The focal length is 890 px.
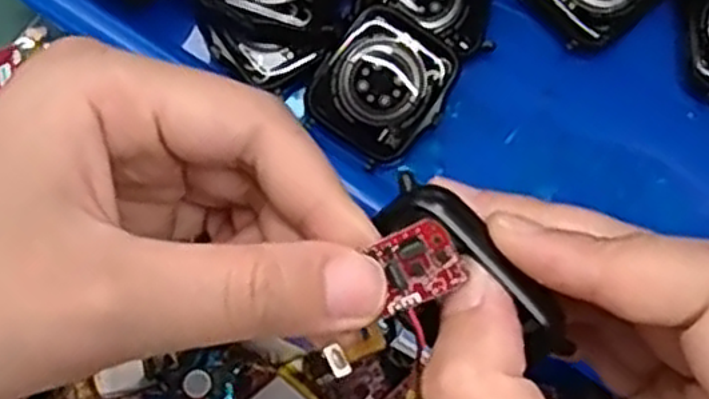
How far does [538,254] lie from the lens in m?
0.17

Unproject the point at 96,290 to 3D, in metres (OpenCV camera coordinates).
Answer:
(-0.045, 0.016, 0.155)

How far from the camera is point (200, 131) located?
17.5cm

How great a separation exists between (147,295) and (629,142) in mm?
178

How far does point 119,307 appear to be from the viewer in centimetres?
15.5

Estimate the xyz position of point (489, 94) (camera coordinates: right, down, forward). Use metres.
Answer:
(0.042, -0.033, 0.276)

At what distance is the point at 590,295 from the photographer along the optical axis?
0.16 m

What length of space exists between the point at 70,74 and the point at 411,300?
0.264 ft

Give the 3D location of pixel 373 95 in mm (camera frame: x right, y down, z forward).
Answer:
(5, -31, 259)

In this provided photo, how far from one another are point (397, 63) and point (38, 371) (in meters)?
0.14

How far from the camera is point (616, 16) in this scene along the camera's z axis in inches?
10.99

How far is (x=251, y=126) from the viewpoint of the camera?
0.18 m

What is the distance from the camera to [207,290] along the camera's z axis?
16.0cm

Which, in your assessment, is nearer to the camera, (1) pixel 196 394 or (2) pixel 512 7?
(1) pixel 196 394

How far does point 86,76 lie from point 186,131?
0.02 metres

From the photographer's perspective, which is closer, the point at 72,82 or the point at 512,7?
the point at 72,82

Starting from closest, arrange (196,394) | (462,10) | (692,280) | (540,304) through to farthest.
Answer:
(692,280) < (540,304) < (196,394) < (462,10)

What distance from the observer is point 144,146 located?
175mm

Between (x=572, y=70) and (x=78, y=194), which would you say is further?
(x=572, y=70)

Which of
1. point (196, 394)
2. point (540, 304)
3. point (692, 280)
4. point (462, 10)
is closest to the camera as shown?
point (692, 280)

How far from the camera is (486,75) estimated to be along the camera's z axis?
0.908 feet

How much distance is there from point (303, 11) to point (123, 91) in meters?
0.10

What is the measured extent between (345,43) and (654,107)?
0.10 meters
